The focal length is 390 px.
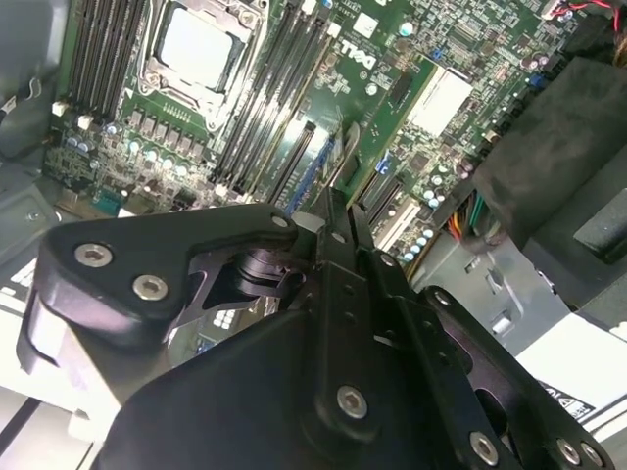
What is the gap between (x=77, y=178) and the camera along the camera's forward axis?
0.330 m

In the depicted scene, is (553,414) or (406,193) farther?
(406,193)

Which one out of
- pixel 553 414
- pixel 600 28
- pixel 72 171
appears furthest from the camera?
pixel 72 171

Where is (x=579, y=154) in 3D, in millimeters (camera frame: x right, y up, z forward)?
(136, 40, 195)

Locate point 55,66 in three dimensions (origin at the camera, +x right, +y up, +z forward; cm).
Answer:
(-19.2, 12.4, 28.7)

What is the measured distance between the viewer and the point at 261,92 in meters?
0.285

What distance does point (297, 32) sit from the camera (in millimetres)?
261

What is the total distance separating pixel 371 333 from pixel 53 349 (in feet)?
0.213

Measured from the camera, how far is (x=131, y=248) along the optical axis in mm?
80

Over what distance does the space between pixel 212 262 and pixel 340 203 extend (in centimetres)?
7.2

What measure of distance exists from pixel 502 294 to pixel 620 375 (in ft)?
0.225

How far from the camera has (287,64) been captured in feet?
0.895

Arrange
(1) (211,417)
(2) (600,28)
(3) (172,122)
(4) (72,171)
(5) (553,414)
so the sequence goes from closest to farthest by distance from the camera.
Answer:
(1) (211,417) → (5) (553,414) → (2) (600,28) → (3) (172,122) → (4) (72,171)

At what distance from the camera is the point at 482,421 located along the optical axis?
2.89 inches

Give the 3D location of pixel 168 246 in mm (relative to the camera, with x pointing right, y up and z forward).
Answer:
(-32, -3, 86)

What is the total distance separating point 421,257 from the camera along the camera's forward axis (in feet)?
1.114

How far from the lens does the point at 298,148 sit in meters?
0.303

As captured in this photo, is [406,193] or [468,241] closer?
[468,241]

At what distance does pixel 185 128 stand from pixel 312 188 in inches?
4.35

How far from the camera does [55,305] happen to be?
2.76 inches

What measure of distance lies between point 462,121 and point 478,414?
253mm

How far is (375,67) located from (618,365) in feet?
0.753

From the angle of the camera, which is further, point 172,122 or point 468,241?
point 172,122
